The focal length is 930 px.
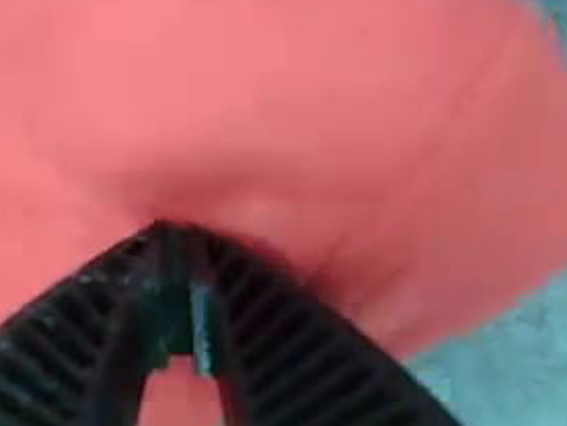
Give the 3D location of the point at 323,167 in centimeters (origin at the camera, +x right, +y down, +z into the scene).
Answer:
(0.5, -0.6, 12.4)

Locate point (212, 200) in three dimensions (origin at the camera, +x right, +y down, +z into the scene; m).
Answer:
(-0.010, -0.002, 0.130)

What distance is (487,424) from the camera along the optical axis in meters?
0.160

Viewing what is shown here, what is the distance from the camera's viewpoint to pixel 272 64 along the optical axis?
0.116 metres

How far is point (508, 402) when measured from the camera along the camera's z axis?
0.158m

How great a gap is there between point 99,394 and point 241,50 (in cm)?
4.5

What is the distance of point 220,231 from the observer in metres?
0.133

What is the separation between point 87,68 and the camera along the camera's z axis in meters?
0.122

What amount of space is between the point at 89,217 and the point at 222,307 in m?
0.031

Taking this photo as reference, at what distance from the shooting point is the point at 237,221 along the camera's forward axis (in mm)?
131

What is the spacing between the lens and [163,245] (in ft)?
0.412

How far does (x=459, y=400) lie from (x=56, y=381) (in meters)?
0.078

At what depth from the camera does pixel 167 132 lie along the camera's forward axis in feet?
0.404

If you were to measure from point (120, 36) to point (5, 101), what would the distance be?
0.021 meters

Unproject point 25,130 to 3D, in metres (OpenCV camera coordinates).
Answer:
(-0.036, -0.012, 0.129)

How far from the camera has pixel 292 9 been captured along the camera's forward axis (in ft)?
0.370

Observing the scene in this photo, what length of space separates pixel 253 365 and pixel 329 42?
0.040 meters

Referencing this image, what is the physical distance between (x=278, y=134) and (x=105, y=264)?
0.093 ft
